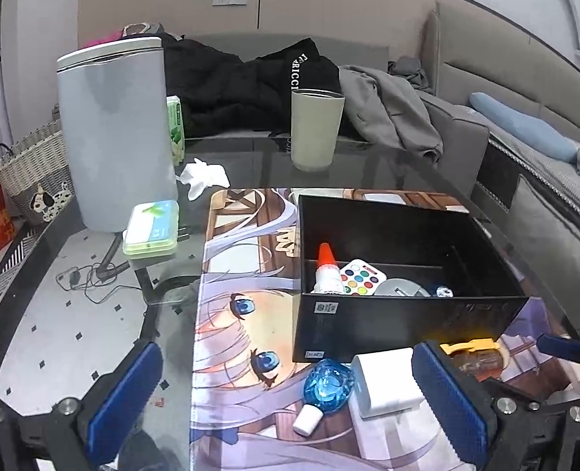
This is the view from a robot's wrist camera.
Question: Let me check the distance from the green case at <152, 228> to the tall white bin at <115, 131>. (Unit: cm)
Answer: 11.7 cm

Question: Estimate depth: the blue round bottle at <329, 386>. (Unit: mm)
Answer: 172 mm

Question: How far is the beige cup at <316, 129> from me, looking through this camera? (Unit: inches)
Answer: 17.2 in

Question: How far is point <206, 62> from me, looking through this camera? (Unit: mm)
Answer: 971 mm

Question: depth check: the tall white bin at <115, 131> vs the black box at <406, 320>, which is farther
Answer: The tall white bin

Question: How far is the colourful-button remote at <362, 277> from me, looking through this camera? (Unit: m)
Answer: 0.268 m

